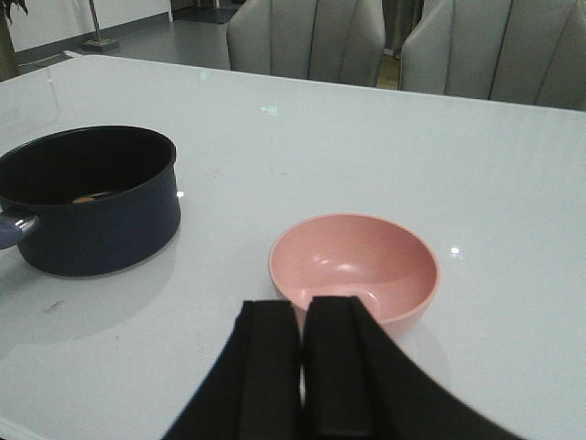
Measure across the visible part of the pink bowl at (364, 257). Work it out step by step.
Real size ~ 13.0 cm
Edges: (269, 260), (437, 284)
Size in the image = sqrt((437 - 269)**2 + (284 - 260)**2) = 170 px
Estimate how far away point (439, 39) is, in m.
1.138
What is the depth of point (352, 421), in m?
0.078
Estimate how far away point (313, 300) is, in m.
0.111
